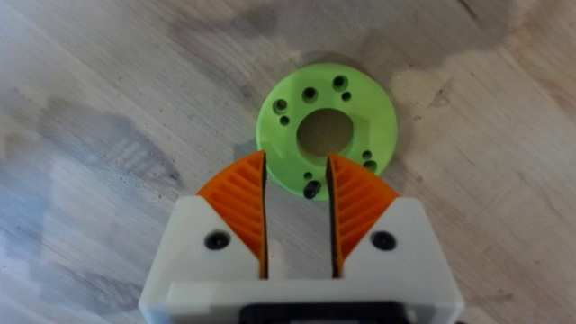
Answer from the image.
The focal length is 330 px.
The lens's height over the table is 8.4 inches.
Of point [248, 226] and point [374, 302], point [248, 226] is lower.
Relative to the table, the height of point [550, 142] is 0.0 inches.
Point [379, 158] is 0.7 inches above the table.
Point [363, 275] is 5.7 inches above the table.
